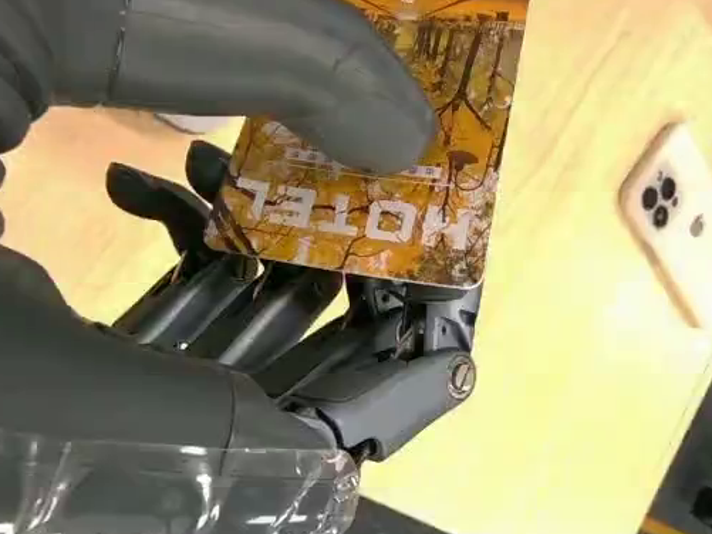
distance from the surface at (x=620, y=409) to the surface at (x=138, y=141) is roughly 384 mm
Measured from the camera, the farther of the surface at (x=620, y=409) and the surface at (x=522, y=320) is the surface at (x=620, y=409).
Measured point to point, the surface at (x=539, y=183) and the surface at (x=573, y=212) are 38 mm apart.
